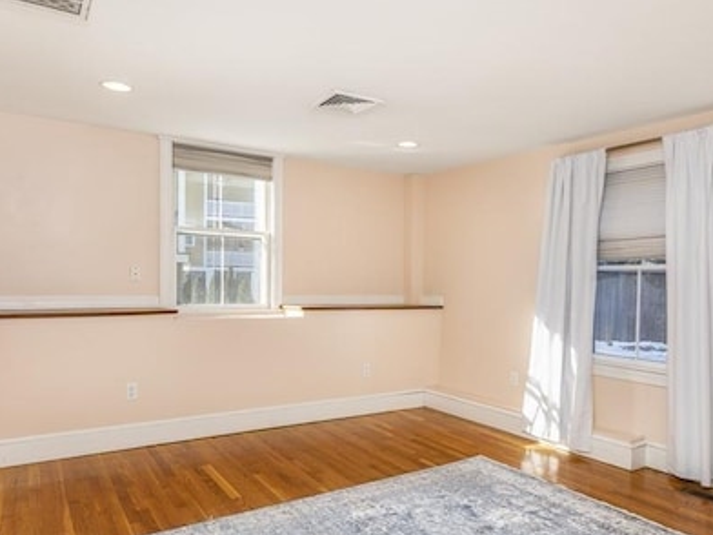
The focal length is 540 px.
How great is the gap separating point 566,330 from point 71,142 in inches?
155

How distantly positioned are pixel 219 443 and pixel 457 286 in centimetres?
261

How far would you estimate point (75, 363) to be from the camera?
3779mm

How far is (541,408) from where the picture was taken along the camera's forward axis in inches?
167

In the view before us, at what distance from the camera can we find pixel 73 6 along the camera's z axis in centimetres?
217

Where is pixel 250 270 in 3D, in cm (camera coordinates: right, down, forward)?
(-94, 3, 478)

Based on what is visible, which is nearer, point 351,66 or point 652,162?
point 351,66

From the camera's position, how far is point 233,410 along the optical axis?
14.5 feet

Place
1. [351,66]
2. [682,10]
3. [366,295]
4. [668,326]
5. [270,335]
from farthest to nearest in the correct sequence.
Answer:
1. [366,295]
2. [270,335]
3. [668,326]
4. [351,66]
5. [682,10]

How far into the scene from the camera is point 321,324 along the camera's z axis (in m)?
4.86

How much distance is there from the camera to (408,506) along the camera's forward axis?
3.01 m

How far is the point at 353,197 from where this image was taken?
5.33m

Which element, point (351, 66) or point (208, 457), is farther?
point (208, 457)

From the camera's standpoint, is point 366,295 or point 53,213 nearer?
point 53,213

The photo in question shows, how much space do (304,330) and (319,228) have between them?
0.99m

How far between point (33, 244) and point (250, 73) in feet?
6.96

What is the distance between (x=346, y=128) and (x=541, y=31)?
1.81m

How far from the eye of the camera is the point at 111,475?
135 inches

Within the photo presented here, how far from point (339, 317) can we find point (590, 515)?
2659 millimetres

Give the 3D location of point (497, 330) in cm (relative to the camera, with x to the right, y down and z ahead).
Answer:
(127, 57, 484)

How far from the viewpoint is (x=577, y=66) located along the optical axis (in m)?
2.71

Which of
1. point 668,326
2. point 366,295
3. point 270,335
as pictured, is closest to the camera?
point 668,326

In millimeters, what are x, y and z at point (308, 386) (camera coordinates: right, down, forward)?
(-425, 1059, 4779)
